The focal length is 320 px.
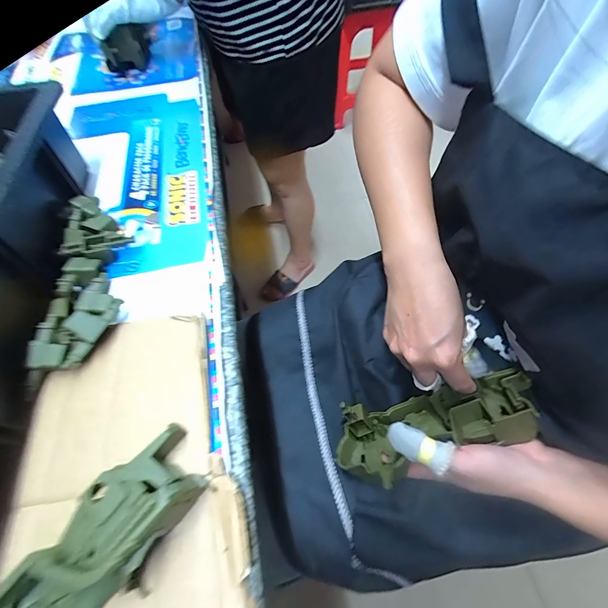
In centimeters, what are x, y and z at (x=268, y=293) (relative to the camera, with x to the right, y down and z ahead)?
(-12.5, -3.7, 110.5)

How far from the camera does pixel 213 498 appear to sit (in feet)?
0.684

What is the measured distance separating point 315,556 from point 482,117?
404mm

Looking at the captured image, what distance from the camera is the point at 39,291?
0.271 metres

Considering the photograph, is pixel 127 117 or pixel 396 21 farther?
pixel 127 117

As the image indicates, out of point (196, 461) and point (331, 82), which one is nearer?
point (196, 461)

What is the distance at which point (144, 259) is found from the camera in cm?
32.3

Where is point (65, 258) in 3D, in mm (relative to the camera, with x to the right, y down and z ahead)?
(-224, -43, 297)

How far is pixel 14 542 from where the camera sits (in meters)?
0.201

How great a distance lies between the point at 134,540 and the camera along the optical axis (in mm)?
167

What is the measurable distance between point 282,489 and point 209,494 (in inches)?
5.86

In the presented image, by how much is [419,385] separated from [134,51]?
61.6 cm

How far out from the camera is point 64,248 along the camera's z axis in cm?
29.6

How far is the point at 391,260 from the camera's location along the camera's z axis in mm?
265

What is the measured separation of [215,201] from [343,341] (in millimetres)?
223

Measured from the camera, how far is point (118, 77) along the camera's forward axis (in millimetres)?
500

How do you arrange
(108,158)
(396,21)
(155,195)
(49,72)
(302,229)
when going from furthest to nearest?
(302,229)
(49,72)
(108,158)
(155,195)
(396,21)

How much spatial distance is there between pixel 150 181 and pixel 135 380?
256 mm

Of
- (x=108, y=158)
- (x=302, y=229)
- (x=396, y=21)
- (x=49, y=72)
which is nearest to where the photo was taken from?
(x=396, y=21)

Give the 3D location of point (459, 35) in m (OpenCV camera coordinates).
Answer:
(0.107, -0.184, 0.217)

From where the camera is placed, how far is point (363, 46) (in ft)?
4.606

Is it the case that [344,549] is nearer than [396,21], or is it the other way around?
[396,21]

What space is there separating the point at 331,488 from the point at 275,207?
3.658 feet
